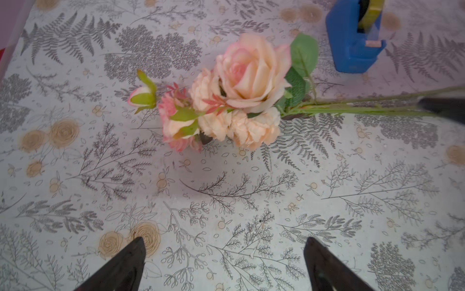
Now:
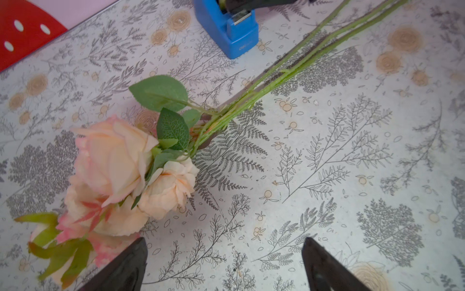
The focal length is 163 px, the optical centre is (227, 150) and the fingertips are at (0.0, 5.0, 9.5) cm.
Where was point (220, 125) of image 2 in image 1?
[311, 110]
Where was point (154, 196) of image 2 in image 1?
[255, 123]
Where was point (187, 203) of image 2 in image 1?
[249, 151]
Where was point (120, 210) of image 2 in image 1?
[225, 115]
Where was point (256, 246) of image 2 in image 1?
[285, 215]
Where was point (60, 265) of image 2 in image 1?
[185, 119]
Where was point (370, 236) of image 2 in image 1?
[374, 265]
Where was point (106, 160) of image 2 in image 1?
[254, 73]
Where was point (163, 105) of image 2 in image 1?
[294, 65]
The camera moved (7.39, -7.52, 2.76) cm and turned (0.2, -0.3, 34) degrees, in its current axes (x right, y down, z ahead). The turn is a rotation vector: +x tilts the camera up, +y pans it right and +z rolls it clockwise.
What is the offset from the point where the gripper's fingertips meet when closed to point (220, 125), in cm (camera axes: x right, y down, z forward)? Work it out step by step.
Match in image 1: (311, 110)
Lens distortion: small
Without the rotation = (311, 110) rotated by (-0.2, 0.3, -34) degrees = (275, 70)
Parallax in x = 275 - 220 = 55 px
Pixels from centre = 275 - 227 = 48 px
Depth = (focal length × move right - pixels from centre × move ahead) / parallax = (163 × 7.39 - 48 × 2.76) / 55 = (1204.57 - 132.48) / 55 = 1072.09 / 55 = 19.5 cm
Right of the camera = (x - centre x) × depth / focal length = (220 - 227) × 19.5 / 163 = -0.8 cm
Down from the camera = (y - centre y) × depth / focal length = (125 - 150) × 19.5 / 163 = -3.0 cm
From the fingertips = (right, down, depth) - fingertips = (-0.8, -3.0, 19.5) - (0.0, 5.0, 9.5) = (-0.8, -8.0, 10.0) cm
Would the fingertips close on that exact spot? no
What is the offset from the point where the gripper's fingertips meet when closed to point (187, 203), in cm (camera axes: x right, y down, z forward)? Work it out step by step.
Match in image 1: (249, 151)
Lens distortion: small
Without the rotation = (249, 151) rotated by (-0.2, 0.3, -34) degrees = (247, 139)
Parallax in y = 139 - 203 = -64 px
Pixels from centre = 139 - 150 = -11 px
Depth = (focal length × move down - pixels from centre × move ahead) / parallax = (163 × (-7.52) - (-11) × 2.76) / (-64) = (-1225.76 - (-30.36)) / (-64) = -1195.4 / (-64) = 18.7 cm
Right of the camera ≈ -4.6 cm
Down from the camera ≈ 5.7 cm
From the fingertips = (right, down, depth) - fingertips = (-4.6, 5.7, 18.7) - (0.0, 5.0, 9.5) = (-4.6, 0.7, 9.2) cm
Would the fingertips close on that exact spot? no
